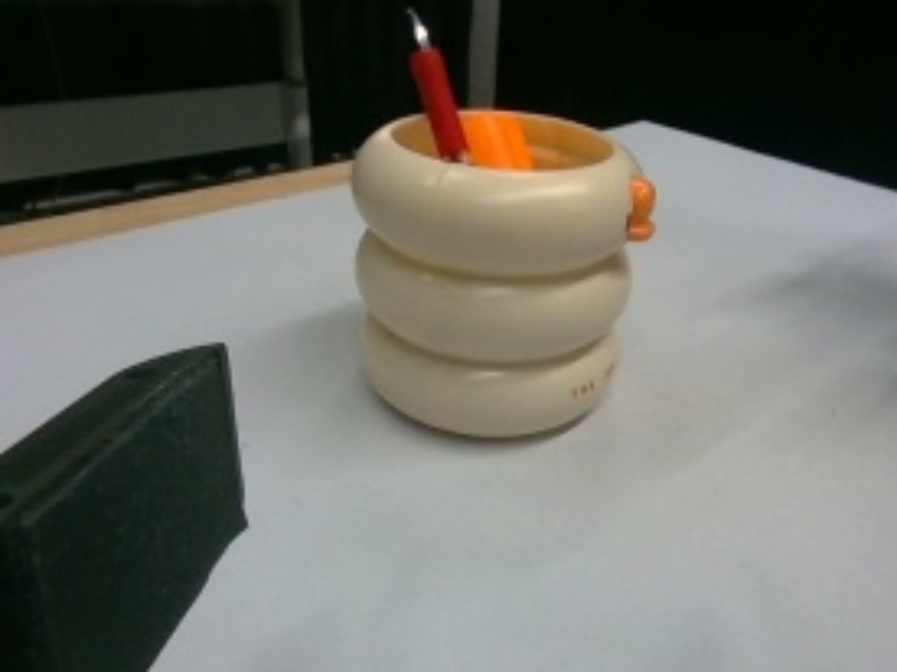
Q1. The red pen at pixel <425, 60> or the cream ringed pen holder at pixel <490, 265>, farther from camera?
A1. The red pen lies farther out.

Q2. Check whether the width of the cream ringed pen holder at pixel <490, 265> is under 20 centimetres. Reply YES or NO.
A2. YES

